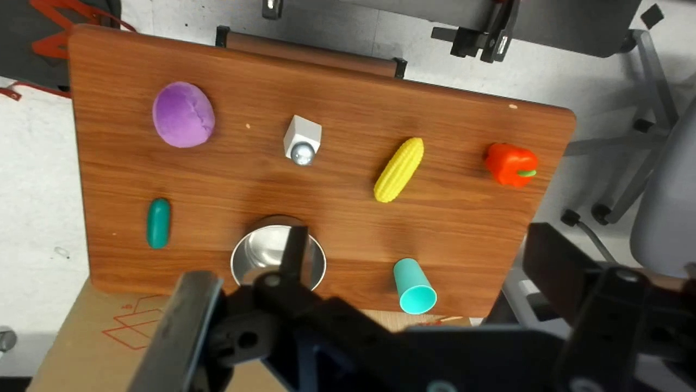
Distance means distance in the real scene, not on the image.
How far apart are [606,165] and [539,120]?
1147mm

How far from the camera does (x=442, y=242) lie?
58.4 cm

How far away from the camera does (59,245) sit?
4.312 ft

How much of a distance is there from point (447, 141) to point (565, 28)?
199mm

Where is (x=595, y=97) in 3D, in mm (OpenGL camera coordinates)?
(803, 325, -1297)

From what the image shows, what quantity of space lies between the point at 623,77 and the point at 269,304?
1527 mm

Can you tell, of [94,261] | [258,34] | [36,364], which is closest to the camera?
[94,261]

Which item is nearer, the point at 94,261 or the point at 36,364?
the point at 94,261

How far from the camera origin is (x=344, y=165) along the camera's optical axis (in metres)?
0.506

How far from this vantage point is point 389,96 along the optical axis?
47.1cm

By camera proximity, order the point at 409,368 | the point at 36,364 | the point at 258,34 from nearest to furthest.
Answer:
the point at 409,368 < the point at 258,34 < the point at 36,364

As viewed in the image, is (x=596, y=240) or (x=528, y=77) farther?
(x=596, y=240)

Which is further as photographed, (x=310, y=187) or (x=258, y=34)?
(x=258, y=34)

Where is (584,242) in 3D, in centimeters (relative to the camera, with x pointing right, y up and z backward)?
(94.0, -17.9, -158.9)

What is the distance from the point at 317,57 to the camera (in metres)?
1.035

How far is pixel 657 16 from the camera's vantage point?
116.7 centimetres

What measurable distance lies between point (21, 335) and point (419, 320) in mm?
1576

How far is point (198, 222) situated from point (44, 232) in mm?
1098

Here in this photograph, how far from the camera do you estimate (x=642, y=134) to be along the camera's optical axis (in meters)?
1.330

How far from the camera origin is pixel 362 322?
0.297ft

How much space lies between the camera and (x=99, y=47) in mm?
413

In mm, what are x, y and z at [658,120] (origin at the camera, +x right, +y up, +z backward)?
(970, 240, -1251)

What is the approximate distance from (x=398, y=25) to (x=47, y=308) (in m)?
1.532
